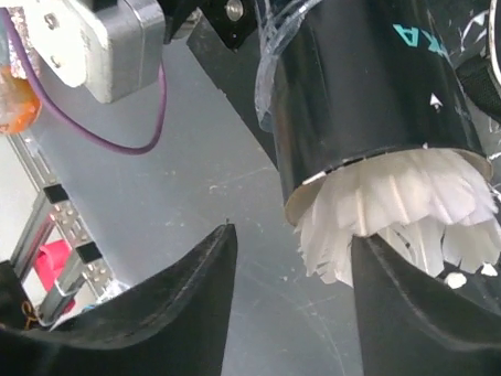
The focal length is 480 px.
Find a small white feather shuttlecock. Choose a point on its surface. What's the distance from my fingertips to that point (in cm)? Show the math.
Where the fingertips would meet: pixel (293, 236), depth ~ 14.9 cm
Small white feather shuttlecock: pixel (409, 195), depth ~ 13.6 cm
Ahead = object depth - fingertip depth = 13.6 - 14.9 = -1.3 cm
Right of the fingertips ~ 3.3 cm
Down from the fingertips ~ -1.3 cm
Total distance = sqrt(ahead**2 + right**2 + down**2) = sqrt((-1.3)**2 + 3.3**2 + (-1.3)**2) = 3.8 cm
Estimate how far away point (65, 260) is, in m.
0.76
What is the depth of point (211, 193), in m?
0.53
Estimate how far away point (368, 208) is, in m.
0.14
